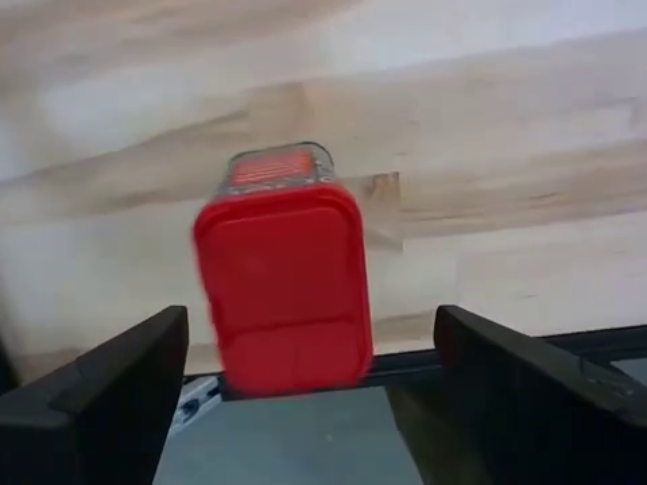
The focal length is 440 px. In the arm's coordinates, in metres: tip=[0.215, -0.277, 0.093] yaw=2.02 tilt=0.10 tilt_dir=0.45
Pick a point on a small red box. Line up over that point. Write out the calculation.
Small red box: pixel (279, 248)
Going straight down, the gripper lands at: (308, 283)
Offset right in the image ~ -0.008 m
Offset up in the image ~ 0.011 m
Image right, in the arm's axes = (cos(yaw), sin(yaw)) = (cos(2.02), sin(2.02)) = (-0.434, 0.901)
Image up, in the arm's axes = (-sin(yaw), cos(yaw)) = (-0.901, -0.434)
Move = offset right * image right + offset up * image up = -0.008 * (-0.434, 0.901) + 0.011 * (-0.901, -0.434) = (-0.006, -0.012) m
New position = tip + move = (0.215, -0.277) + (-0.006, -0.012) = (0.209, -0.289) m
Distance to move = sqrt((-0.006)**2 + (-0.012)**2) = 0.013 m
Already lined up (within 0.02 m)? 0.013 < 0.02, so yes
